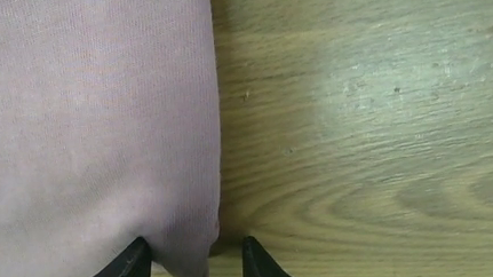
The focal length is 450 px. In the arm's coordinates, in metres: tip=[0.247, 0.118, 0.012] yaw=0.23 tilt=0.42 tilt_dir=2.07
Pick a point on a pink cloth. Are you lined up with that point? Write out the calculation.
Pink cloth: at (32, 112)
Spot straight below the gripper: (194, 248)
Offset right in the picture ≈ -0.045 m
Offset up in the picture ≈ 0.046 m
Picture right, in the arm's axes = (cos(yaw), sin(yaw)) = (cos(0.23), sin(0.23)) = (0.974, 0.228)
Picture up, in the arm's axes = (-sin(yaw), cos(yaw)) = (-0.228, 0.974)
Move = offset right × picture right + offset up × picture up = -0.045 × (0.974, 0.228) + 0.046 × (-0.228, 0.974) = (-0.054, 0.035) m
Target = tip + move = (0.247, 0.118) + (-0.054, 0.035) = (0.193, 0.153) m
Length of the move = √((-0.054)² + 0.035²) = 0.064 m
Lined up (within 0.02 m)? 0.064 ≥ 0.02, so no
